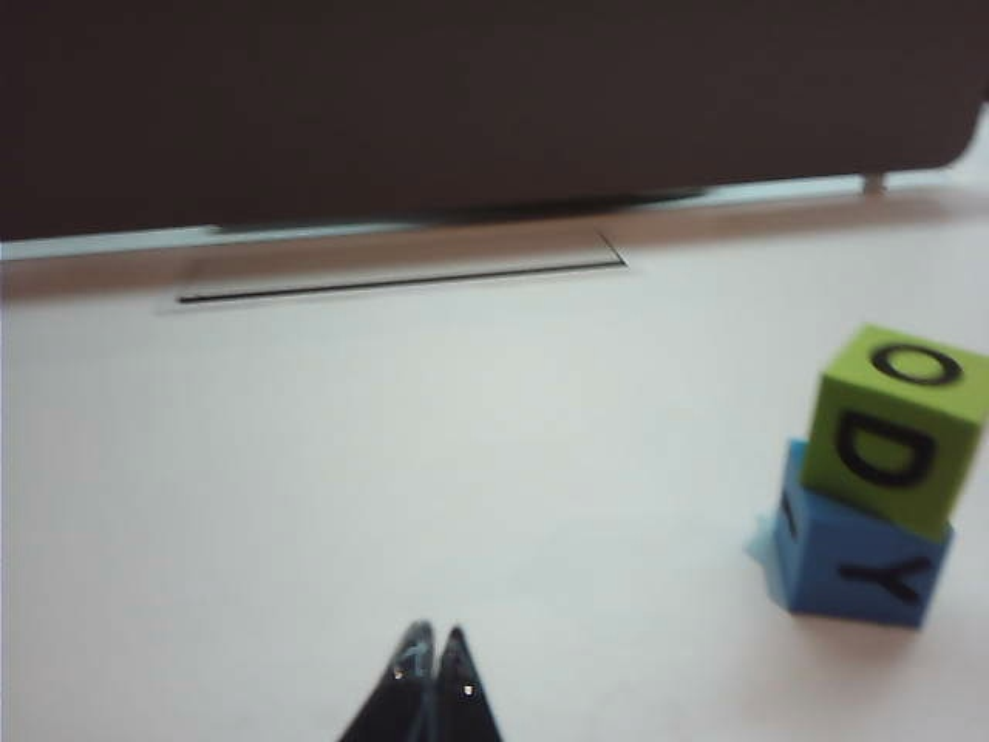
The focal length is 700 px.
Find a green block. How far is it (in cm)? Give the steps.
Location: (901, 413)
Edges: (864, 508), (925, 341)
Apparent size = √((925 − 864)² + (508 − 341)²) = 178 px
Real size ≈ 6.7 cm
Distance from the camera = focal length × real size / apparent size = 700 × 6.7 / 178 = 26.3 cm
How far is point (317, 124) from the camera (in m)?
0.628
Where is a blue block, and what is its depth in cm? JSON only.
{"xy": [850, 565], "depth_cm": 27.0}
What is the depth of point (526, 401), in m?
0.433
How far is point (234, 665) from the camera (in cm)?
27.7
